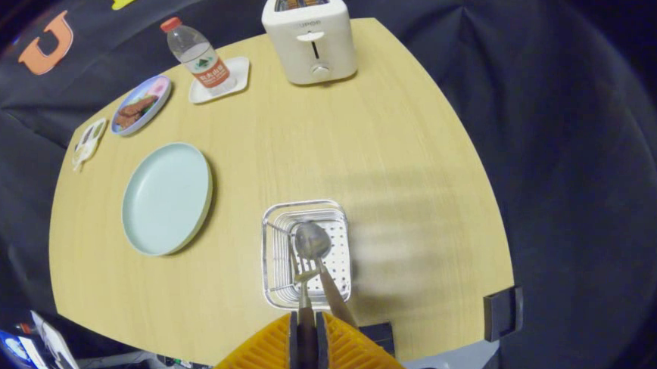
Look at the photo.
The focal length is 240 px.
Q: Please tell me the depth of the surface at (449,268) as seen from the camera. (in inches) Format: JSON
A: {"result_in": 10.6}
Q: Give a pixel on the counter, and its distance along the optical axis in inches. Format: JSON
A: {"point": [395, 159], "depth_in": 13.4}
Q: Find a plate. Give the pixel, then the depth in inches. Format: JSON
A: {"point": [166, 198], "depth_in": 13.9}
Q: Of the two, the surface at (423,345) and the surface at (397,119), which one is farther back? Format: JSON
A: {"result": "surface at (397,119)"}
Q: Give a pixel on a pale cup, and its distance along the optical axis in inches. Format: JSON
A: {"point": null, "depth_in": null}
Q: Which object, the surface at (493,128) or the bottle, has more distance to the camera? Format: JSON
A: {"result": "surface at (493,128)"}
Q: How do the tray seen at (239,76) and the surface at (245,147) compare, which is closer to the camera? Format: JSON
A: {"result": "surface at (245,147)"}
